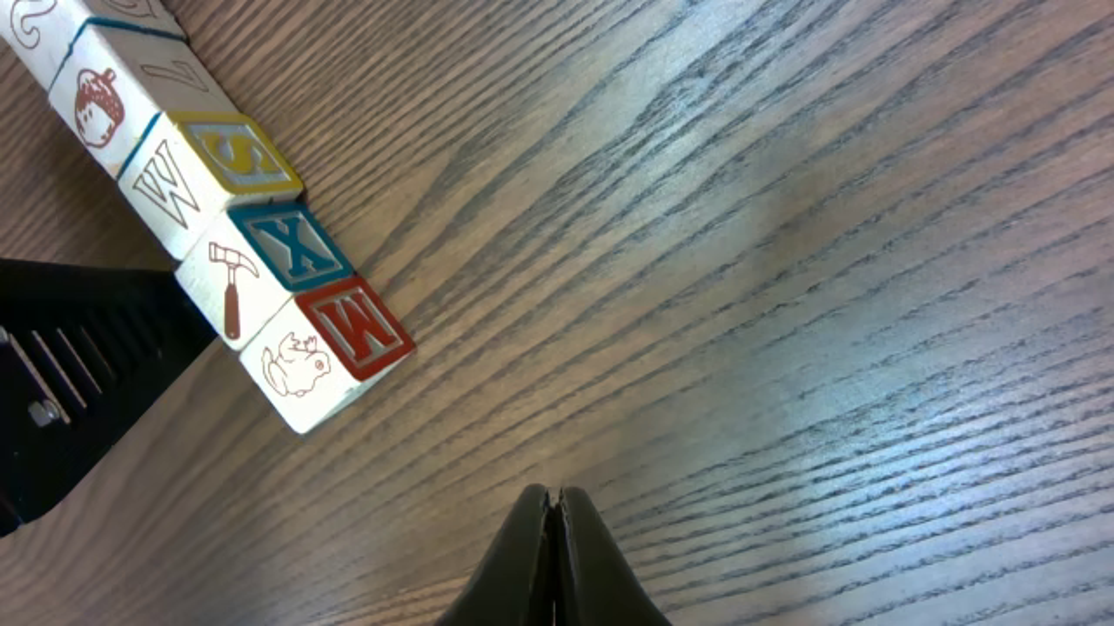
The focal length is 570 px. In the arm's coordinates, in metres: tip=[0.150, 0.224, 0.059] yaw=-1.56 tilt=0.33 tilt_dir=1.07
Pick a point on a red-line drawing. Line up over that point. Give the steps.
Red-line drawing: pixel (296, 367)
Where the gripper would land: (623, 373)
Offset right in the image ≈ -0.085 m
Offset up in the image ≈ 0.002 m
Image right, in the arm's axes = (cos(yaw), sin(yaw)) = (cos(-1.56), sin(-1.56)) = (0.011, -1.000)
Image up, in the arm's axes = (-sin(yaw), cos(yaw)) = (1.000, 0.011)
Move = offset right * image right + offset up * image up = -0.085 * (0.011, -1.000) + 0.002 * (1.000, 0.011) = (0.001, 0.085) m
Target = tip + move = (0.150, 0.224) + (0.001, 0.085) = (0.151, 0.309) m
Distance to move = sqrt(0.001^2 + 0.085^2) = 0.085 m
Lined up to begin with (within 0.02 m)? 0.085 >= 0.02, so no
